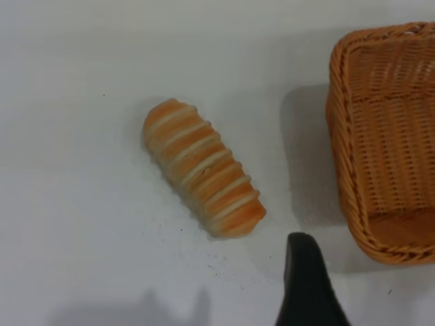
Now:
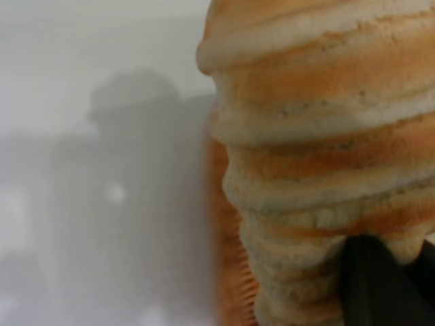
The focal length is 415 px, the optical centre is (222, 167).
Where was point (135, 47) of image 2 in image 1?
[281, 45]
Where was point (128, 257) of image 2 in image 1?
[278, 150]
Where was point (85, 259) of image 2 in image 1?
[256, 147]
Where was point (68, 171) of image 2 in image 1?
[247, 101]
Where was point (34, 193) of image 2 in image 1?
[230, 109]
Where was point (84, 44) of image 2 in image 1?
[255, 42]
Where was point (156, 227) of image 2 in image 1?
[294, 137]
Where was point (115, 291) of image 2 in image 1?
[272, 167]
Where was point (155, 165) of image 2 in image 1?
[292, 104]
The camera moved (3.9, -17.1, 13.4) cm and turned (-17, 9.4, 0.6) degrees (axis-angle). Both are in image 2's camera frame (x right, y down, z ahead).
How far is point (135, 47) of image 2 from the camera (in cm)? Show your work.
Same point in image 1: (281, 45)
Lens distortion: small
Corrected for the turn = (281, 45) rotated by (17, -9.4, -0.6) degrees = (213, -105)
Parallax in y = -105 - 47 = -152 px
Pixels from centre = -105 - 167 = -272 px
Depth = (focal length × move down - pixels from centre × move ahead) / parallax = (415 × (-17.1) - (-272) × 13.4) / (-152) = (-7096.5 - (-3644.8)) / (-152) = -3451.7 / (-152) = 22.7 cm
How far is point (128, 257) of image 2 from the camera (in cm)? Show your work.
Same point in image 1: (278, 150)
Lens distortion: small
Corrected for the turn = (278, 150) rotated by (17, -9.4, -0.6) degrees = (209, 21)
Parallax in y = 21 - 257 = -236 px
Pixels from centre = 21 - 167 = -146 px
Depth = (focal length × move down - pixels from centre × move ahead) / parallax = (415 × (-17.1) - (-146) × 13.4) / (-236) = (-7096.5 - (-1956.4)) / (-236) = -5140.1 / (-236) = 21.8 cm
